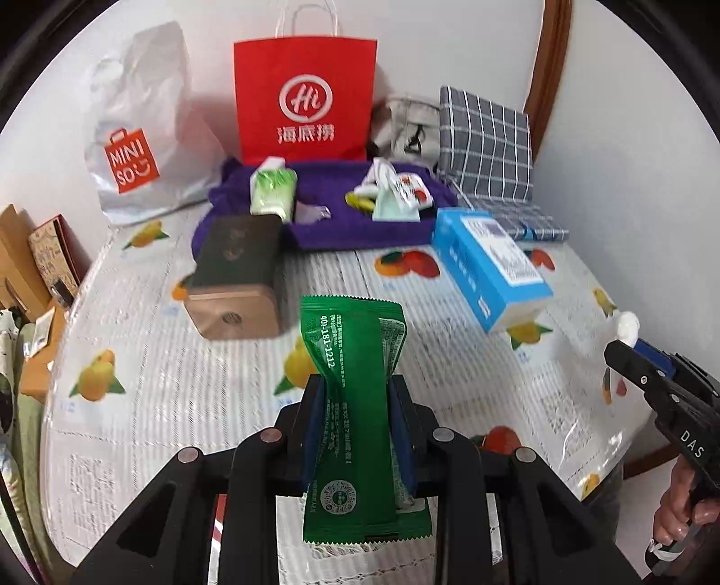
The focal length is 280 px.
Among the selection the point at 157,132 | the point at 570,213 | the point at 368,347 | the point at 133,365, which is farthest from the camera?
the point at 570,213

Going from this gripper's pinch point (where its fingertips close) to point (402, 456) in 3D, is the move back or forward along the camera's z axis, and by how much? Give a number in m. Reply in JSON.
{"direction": "back", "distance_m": 0.048}

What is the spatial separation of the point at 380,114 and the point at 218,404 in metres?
0.540

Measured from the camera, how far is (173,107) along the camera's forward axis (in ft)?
0.757

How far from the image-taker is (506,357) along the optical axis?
0.857 ft

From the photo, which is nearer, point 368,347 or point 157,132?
point 368,347

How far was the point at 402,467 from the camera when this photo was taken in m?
0.081

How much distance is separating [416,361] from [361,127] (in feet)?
1.313

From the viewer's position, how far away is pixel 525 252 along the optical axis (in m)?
0.391

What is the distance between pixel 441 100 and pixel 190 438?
1.917 ft

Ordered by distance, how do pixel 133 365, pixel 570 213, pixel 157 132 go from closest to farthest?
pixel 133 365 → pixel 157 132 → pixel 570 213

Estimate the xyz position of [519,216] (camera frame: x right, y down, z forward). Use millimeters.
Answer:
(308, -181, 429)

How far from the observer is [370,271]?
32.0 centimetres

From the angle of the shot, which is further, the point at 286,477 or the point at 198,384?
the point at 198,384

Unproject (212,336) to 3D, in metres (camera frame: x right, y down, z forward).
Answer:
(-0.135, 0.023, 0.237)

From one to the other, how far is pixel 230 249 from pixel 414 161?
39.4 centimetres

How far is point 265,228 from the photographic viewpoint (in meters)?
0.256

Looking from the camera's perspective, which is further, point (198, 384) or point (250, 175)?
point (250, 175)

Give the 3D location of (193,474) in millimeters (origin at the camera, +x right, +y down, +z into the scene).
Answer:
(-45, 45, 58)

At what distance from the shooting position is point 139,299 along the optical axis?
0.262 meters

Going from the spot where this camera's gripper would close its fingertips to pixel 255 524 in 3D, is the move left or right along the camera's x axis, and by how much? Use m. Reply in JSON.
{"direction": "left", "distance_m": 0.022}

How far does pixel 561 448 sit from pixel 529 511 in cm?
24.3

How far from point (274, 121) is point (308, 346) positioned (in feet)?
1.362

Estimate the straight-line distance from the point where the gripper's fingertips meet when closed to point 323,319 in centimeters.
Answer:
3.6

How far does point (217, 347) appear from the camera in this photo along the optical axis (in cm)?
24.0

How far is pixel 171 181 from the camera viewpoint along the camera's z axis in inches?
12.45

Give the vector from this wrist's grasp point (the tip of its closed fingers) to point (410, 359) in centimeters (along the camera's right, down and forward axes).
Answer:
(5.1, 0.9, 12.2)
